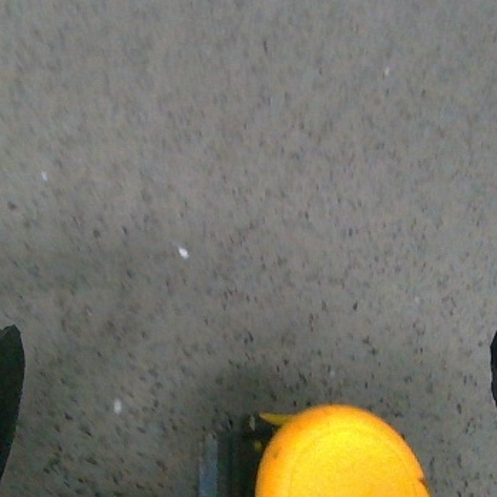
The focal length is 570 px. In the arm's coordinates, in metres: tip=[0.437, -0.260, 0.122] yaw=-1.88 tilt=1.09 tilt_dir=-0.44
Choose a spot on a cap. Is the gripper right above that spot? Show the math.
Cap: pixel (342, 484)
Going straight down, the gripper lands at: (147, 433)
Offset right in the picture ≈ 0.019 m
Offset up in the picture ≈ -0.023 m
Picture right, in the arm's axes = (cos(yaw), sin(yaw)) = (cos(-1.88), sin(-1.88)) = (-0.304, -0.953)
Picture up, in the arm's axes = (-sin(yaw), cos(yaw)) = (0.953, -0.304)
Move = offset right · picture right + offset up · picture up = 0.019 · (-0.304, -0.953) + (-0.023) · (0.953, -0.304) = (-0.028, -0.011) m
New position = tip + move = (0.437, -0.260) + (-0.028, -0.011) = (0.409, -0.271) m
Length of the move = √((-0.028)² + (-0.011)²) = 0.030 m
Lined up (within 0.02 m)? 0.030 ≥ 0.02, so no
